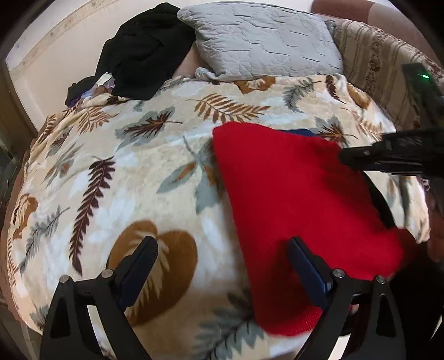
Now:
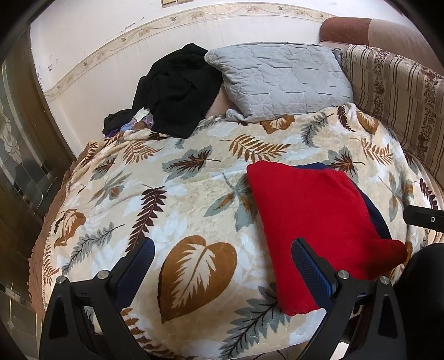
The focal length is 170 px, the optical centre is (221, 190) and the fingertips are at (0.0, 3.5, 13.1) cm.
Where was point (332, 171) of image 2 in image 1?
[322, 141]
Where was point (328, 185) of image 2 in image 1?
[318, 157]
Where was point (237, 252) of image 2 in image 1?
[197, 245]
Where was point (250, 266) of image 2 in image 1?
[216, 266]
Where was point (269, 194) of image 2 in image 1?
[242, 164]
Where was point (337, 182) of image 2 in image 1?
[332, 154]
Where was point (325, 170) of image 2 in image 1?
[313, 138]
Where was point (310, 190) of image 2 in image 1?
[299, 161]
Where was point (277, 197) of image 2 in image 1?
[253, 169]
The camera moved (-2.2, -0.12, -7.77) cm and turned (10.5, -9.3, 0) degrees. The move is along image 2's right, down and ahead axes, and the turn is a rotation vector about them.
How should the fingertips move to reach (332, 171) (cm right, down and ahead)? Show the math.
Match in image 1: (322, 141)
Lens distortion: too large to triangulate
Estimated depth ≈ 26.9 cm
Right of the camera ≈ 21.0 cm
Down from the camera ≈ -3.6 cm
Offset = (right, down, depth) - fingertips = (21.0, -3.6, 26.9) - (0.0, 3.5, 13.1) = (21.0, -7.1, 13.8) cm
Would the fingertips close on that exact spot? no
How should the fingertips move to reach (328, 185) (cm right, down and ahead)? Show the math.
Match in image 1: (318, 157)
Lens distortion: too large to triangulate
Estimated depth ≈ 24.7 cm
Right of the camera ≈ 18.2 cm
Down from the camera ≈ -0.9 cm
Offset = (right, down, depth) - fingertips = (18.2, -0.9, 24.7) - (0.0, 3.5, 13.1) = (18.2, -4.4, 11.6) cm
Would the fingertips close on that exact spot? no
